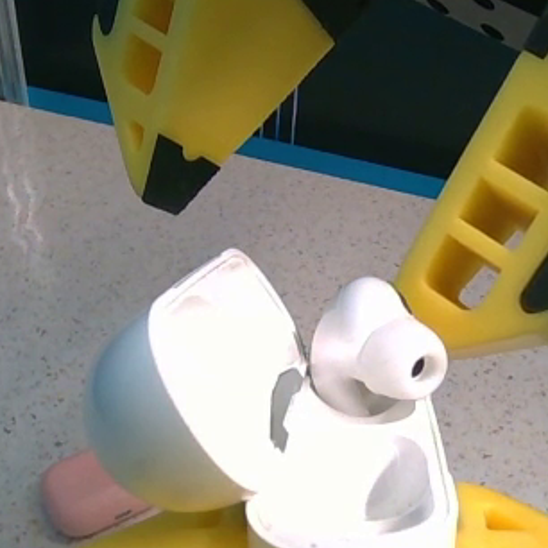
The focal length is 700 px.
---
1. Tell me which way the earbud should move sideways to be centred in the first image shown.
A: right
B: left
B
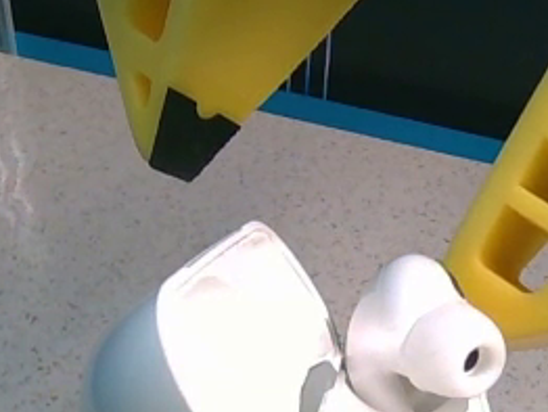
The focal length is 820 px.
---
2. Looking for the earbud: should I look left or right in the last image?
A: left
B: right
B
